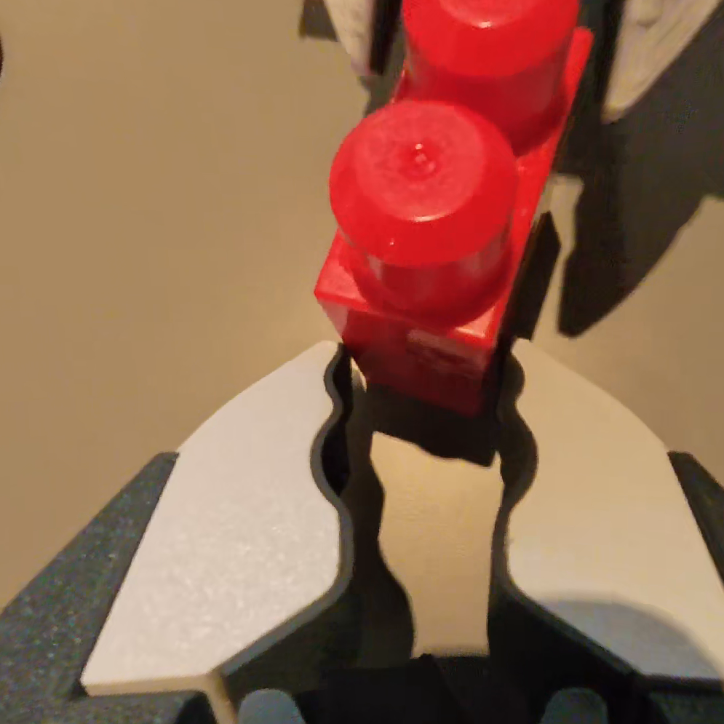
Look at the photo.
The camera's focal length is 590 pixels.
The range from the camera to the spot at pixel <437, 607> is 5in.
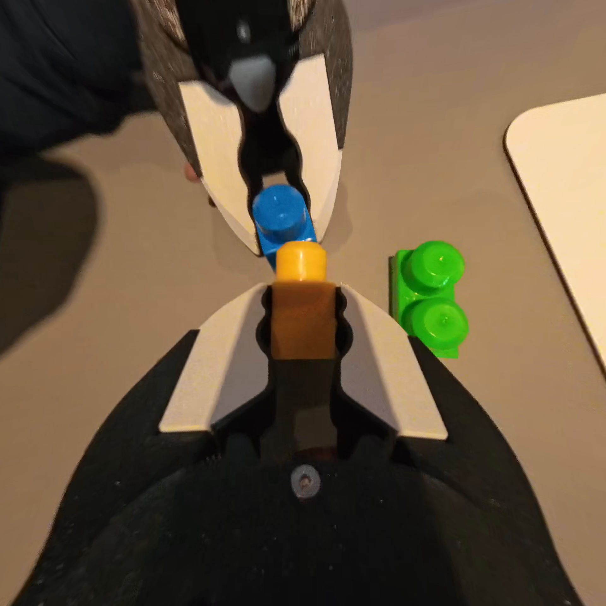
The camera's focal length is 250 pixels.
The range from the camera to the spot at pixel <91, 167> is 9in.
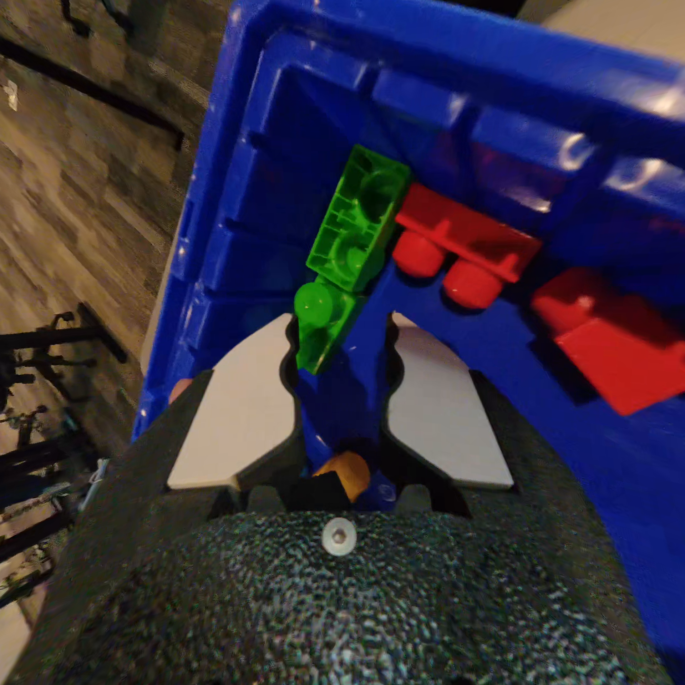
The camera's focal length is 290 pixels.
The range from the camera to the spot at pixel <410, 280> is 7in.
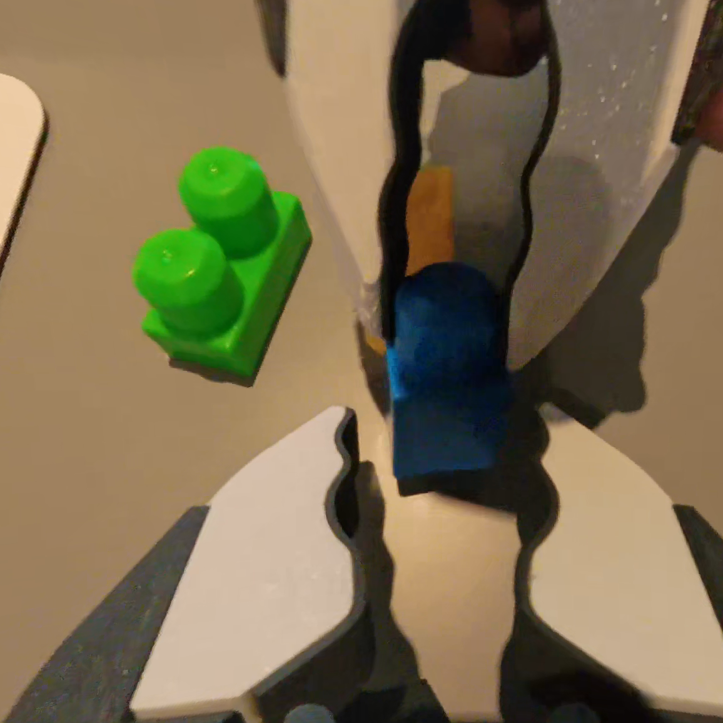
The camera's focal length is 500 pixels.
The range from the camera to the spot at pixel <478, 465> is 6in.
